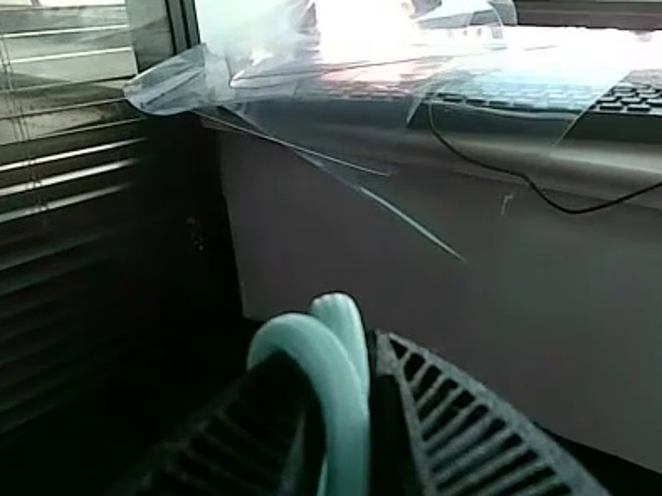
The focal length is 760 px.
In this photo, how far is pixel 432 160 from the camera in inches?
24.64

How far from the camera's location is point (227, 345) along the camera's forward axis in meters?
0.946

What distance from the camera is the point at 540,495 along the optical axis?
9.1 cm

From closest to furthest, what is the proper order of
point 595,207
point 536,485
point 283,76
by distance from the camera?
1. point 536,485
2. point 595,207
3. point 283,76

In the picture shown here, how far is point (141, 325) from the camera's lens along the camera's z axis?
0.936 meters

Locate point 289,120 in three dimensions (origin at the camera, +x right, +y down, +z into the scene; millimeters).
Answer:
(-38, -118, 702)

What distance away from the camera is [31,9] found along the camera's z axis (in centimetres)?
78.9

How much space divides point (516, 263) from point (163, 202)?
1.546ft

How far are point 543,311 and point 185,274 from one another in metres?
0.497

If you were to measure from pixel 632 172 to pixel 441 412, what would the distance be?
1.454ft

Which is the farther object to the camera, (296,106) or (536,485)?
(296,106)

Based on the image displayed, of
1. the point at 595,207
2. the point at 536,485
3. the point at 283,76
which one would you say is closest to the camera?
the point at 536,485

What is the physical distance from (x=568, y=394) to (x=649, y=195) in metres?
0.214

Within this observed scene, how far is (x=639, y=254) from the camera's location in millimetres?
532

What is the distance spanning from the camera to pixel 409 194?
67.2cm

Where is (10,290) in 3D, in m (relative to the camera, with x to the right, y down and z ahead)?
(-0.320, 0.042, 0.813)

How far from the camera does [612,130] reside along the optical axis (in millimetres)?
552

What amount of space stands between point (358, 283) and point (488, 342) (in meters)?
0.165

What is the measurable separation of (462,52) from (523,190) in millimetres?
229

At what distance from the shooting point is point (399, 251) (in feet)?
2.378

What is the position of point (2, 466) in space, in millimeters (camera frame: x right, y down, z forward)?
(-313, 210, 781)

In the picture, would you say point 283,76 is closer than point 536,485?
No
